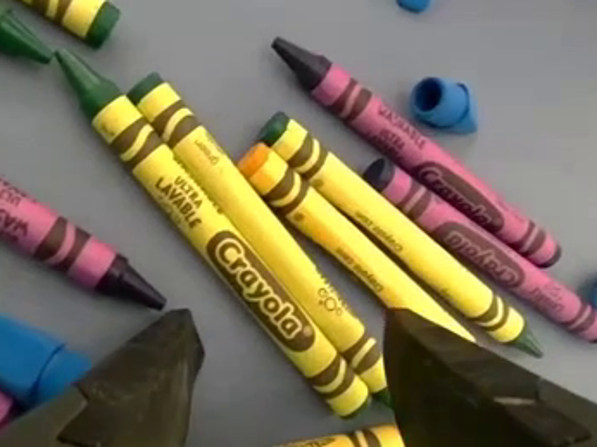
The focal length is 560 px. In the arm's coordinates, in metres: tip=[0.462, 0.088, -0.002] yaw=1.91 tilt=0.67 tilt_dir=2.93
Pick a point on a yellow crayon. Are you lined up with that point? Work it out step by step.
Yellow crayon: at (197, 149)
Going straight down, the gripper lands at: (280, 343)
Offset right in the image ≈ -0.020 m
Offset up in the image ≈ 0.037 m
Image right, in the arm's axes = (cos(yaw), sin(yaw)) = (cos(1.91), sin(1.91)) = (-0.333, 0.943)
Image up, in the arm's axes = (-sin(yaw), cos(yaw)) = (-0.943, -0.333)
Move = offset right * image right + offset up * image up = -0.020 * (-0.333, 0.943) + 0.037 * (-0.943, -0.333) = (-0.028, -0.031) m
New position = tip + move = (0.462, 0.088) + (-0.028, -0.031) = (0.434, 0.057) m
Length of the move = sqrt((-0.028)^2 + (-0.031)^2) = 0.042 m
Lined up (within 0.02 m)? 0.042 >= 0.02, so no
